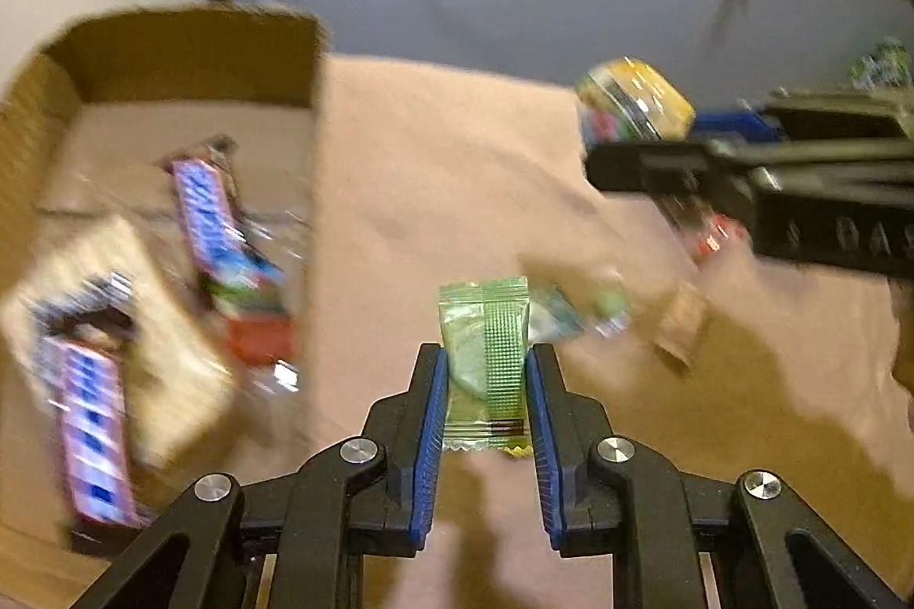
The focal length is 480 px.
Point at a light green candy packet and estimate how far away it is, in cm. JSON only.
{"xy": [485, 320], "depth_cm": 11.9}
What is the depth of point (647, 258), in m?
0.263
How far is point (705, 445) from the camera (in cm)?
21.4
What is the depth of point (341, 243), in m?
0.219
